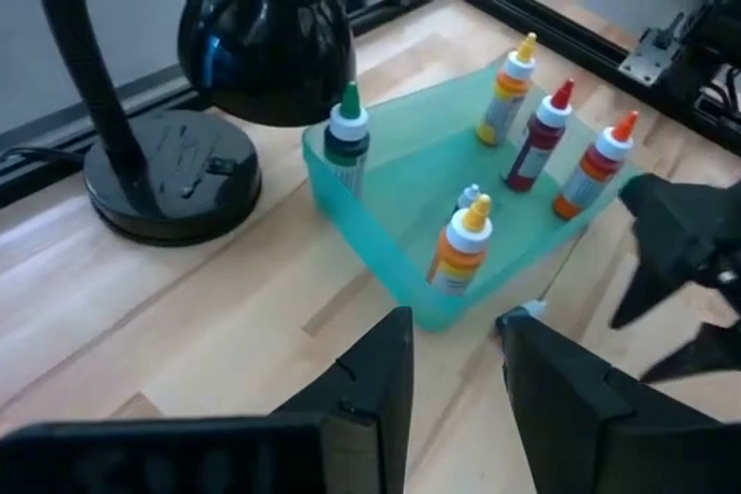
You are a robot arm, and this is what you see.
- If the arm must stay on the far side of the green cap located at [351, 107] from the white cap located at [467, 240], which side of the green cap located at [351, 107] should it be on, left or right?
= left
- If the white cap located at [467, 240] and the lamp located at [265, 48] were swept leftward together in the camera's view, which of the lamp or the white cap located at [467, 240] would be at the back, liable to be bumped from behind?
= the white cap
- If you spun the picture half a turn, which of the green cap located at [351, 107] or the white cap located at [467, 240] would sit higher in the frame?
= the white cap
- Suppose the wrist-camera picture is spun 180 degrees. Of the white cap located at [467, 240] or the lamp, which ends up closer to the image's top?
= the white cap
